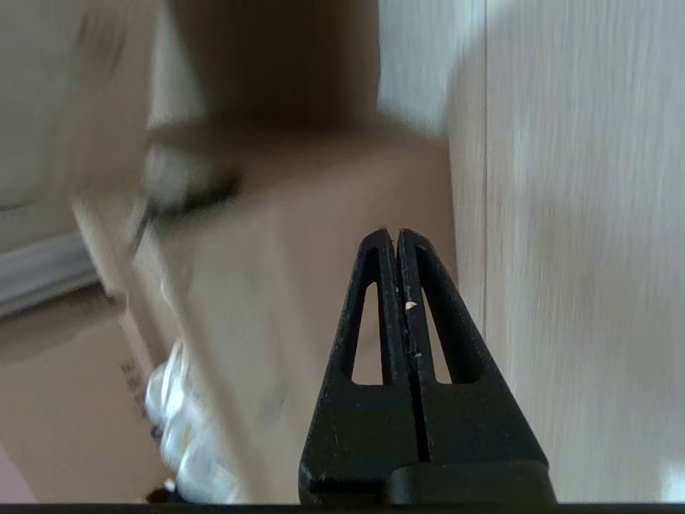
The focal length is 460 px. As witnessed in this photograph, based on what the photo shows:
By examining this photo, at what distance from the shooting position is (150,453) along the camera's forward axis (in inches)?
47.82

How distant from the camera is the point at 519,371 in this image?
22.4 cm

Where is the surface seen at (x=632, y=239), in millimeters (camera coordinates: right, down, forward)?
(105, -6, 163)

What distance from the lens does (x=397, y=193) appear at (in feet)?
0.66

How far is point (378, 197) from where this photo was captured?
0.20 m

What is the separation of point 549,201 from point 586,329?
0.181 feet

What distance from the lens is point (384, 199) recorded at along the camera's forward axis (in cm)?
19.9

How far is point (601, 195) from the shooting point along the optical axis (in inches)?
6.58

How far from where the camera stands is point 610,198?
0.17m

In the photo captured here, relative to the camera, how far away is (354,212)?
194mm

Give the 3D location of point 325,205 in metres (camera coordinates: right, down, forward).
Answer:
(-0.007, -0.021, 0.191)
